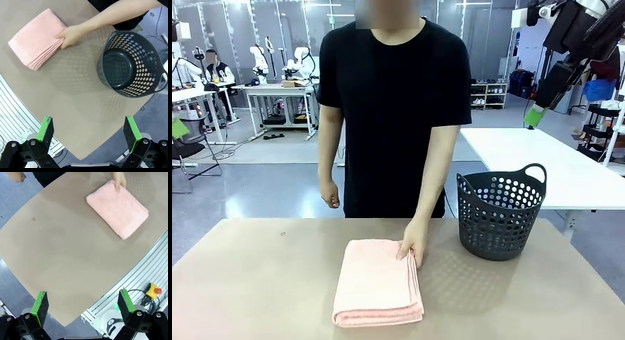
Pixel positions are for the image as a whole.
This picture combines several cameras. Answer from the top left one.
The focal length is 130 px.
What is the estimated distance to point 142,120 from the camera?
1.553m

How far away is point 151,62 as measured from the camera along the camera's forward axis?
514 mm

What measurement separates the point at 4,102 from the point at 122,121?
2.341 feet

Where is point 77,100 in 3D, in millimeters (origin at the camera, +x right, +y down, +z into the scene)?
(-31, 76, 600)

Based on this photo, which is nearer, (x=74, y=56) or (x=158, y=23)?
(x=74, y=56)

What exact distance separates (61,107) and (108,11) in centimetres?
47.1

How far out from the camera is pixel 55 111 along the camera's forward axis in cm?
58.8

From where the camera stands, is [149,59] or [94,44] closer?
[149,59]

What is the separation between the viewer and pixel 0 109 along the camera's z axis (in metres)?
0.687

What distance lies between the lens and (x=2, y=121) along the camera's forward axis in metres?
0.688

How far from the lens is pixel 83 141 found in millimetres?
605

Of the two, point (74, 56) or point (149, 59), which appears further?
point (74, 56)

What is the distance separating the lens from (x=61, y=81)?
590mm

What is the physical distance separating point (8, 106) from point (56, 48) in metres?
0.486

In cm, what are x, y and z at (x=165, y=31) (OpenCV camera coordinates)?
(132.3, -85.8, 165.4)

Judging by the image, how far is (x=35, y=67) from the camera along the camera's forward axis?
0.539 m

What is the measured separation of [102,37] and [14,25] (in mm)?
474
